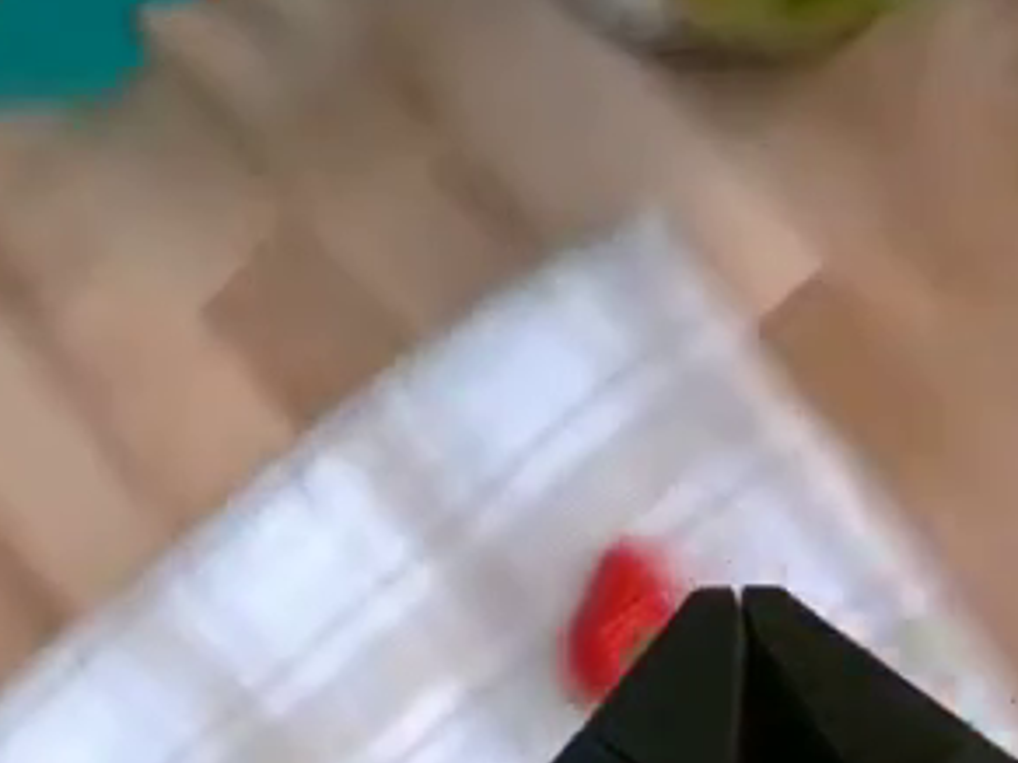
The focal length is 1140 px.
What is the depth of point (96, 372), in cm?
31.0
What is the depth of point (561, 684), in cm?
27.1
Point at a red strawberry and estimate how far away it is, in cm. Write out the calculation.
Location: (631, 596)
Endpoints: (568, 671), (657, 559)
Size in pixels = sqrt((657 - 568)^2 + (671 - 559)^2) = 143 px
Actual size ≈ 3.5 cm
Distance from the camera = focal length * actual size / size in pixels = 1140 * 3.5 / 143 = 27.9 cm
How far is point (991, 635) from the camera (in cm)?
27.6
